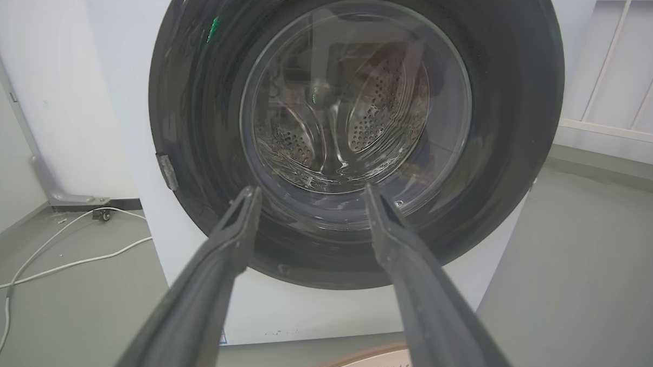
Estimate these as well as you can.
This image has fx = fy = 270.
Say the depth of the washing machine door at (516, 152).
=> 353 millimetres.
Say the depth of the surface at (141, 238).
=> 903 millimetres.
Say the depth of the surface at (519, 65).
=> 301 millimetres.
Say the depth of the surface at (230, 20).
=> 268 millimetres.
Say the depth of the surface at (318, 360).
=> 561 millimetres.
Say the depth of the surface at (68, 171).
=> 928 millimetres.
